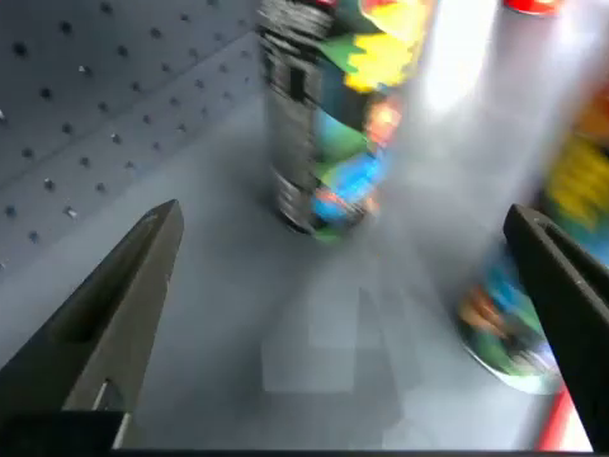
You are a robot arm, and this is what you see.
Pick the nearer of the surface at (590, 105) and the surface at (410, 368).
surface at (590, 105)

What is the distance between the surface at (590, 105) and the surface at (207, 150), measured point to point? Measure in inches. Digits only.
10.1

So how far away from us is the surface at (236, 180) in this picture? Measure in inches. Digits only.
11.9

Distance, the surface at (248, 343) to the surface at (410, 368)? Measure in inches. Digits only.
3.5

